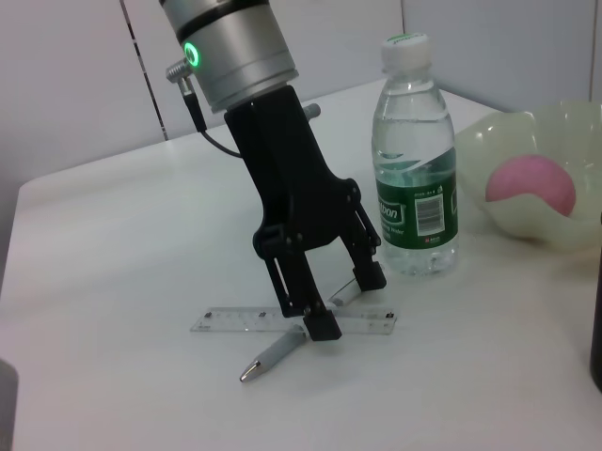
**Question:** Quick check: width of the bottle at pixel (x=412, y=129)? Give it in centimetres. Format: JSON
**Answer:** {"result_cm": 5.8}

